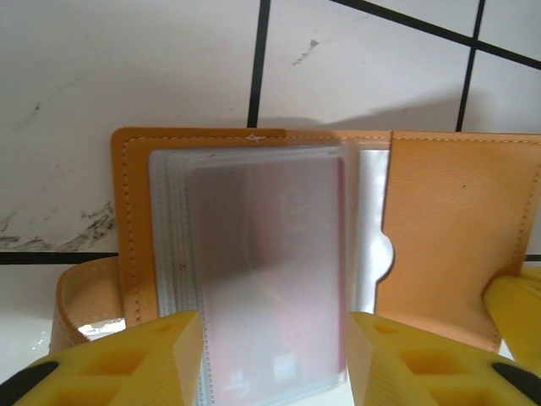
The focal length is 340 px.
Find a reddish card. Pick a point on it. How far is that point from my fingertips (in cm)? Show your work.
Where the fingertips would meet: pixel (273, 326), depth: about 9.4 cm
Reddish card: pixel (280, 254), depth: about 11.4 cm
Forward = object depth - fingertip depth = 11.4 - 9.4 = 2.0 cm
Right of the fingertips: about 0.2 cm
Down from the fingertips: about -1.8 cm
Distance = sqrt(forward^2 + right^2 + down^2) = sqrt(2.0^2 + 0.2^2 + (-1.8)^2) = 2.7 cm
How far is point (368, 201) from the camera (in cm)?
13.0
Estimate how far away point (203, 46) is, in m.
0.11
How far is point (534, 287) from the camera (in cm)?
12.6
